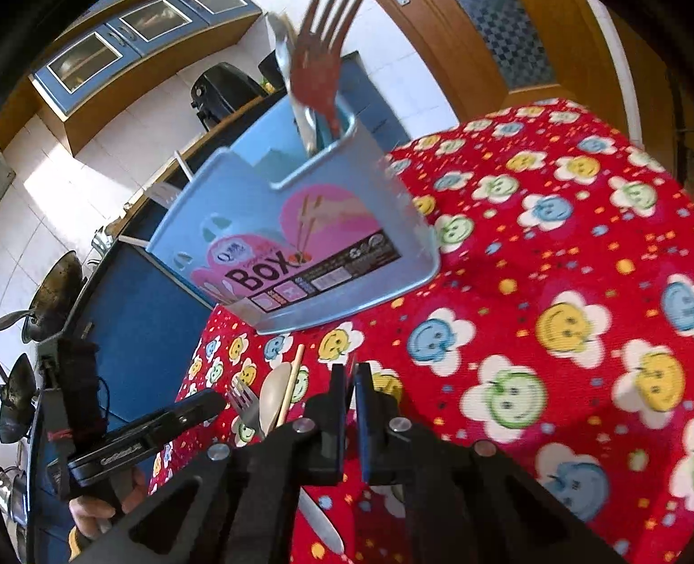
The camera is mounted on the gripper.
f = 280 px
Please determine how far apart the point at (x=304, y=294) and the point at (x=531, y=159) are. A rough figure will do. Reply in plain English. -> In the real scene, the point at (x=304, y=294) and the point at (x=531, y=159) are separated by 224 millimetres, point to point.
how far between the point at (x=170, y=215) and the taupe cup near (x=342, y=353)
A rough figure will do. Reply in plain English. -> I'd need a view that shows the taupe cup, and this one doesn't.
